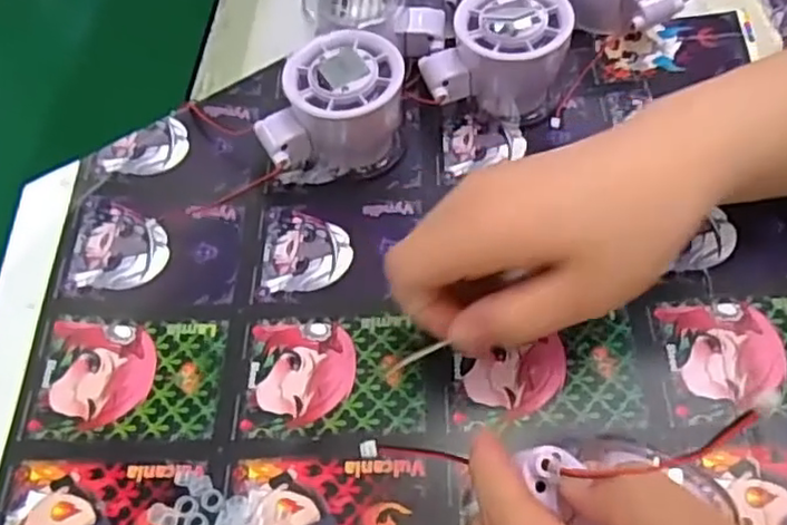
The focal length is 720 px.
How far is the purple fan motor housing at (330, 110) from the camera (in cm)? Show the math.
Endpoints: (255, 124), (401, 123)
Actual size ≈ 7.6 cm
Size in the image = √((401 − 255)² + (124 − 123)²) = 146 px
Depth = focal length × actual size ÷ size in the image = 720 × 7.6 ÷ 146 = 37.5 cm
